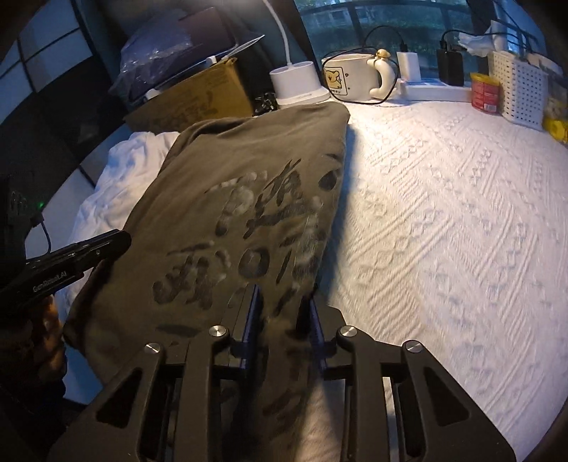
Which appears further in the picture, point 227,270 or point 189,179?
point 189,179

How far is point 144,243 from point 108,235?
3.9 cm

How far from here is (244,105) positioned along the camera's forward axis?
14.10 inches

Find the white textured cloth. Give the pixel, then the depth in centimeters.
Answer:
[444,213], 12.9 centimeters

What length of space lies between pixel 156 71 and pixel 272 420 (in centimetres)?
49.3

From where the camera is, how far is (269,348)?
9.3 centimetres

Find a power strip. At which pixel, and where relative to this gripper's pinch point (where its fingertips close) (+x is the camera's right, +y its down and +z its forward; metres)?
(433, 91), offset (0.245, -0.265, 0.104)

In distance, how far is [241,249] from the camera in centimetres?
14.6

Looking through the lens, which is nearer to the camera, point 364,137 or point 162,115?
point 364,137

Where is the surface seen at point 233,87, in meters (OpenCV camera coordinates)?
(-0.086, -0.260, 0.327)

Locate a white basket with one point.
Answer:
(522, 92)

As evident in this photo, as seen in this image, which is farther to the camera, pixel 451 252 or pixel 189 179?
pixel 189 179

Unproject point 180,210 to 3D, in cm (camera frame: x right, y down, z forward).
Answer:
(-9.3, -2.0, 18.5)

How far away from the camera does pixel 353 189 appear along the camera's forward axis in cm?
17.5

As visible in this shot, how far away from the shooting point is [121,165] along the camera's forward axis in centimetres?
30.6

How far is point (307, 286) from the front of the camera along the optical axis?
10.6 cm

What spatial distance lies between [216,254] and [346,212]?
3.98 inches

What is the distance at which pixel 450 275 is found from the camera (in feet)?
0.33

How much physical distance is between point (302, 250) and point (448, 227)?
0.11m

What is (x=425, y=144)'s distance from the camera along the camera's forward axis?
184mm

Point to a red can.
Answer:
(485, 92)
